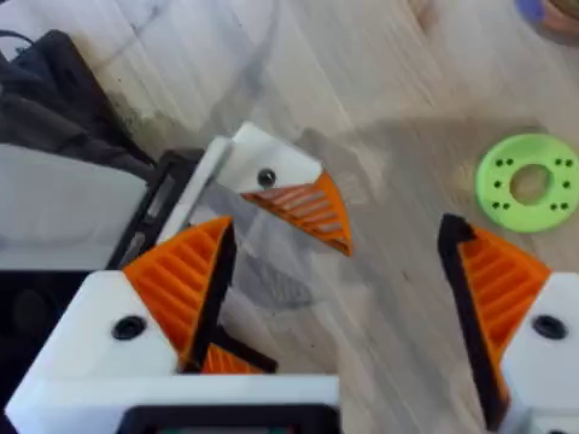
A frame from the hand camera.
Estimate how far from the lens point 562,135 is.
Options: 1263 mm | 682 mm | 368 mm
368 mm
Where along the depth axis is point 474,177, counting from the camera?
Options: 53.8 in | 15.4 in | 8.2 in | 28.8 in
15.4 in
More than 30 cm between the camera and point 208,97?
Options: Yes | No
Yes
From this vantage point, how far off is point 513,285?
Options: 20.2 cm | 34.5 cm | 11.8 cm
11.8 cm
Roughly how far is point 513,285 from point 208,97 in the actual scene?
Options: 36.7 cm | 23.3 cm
36.7 cm
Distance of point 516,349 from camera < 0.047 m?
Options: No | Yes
No
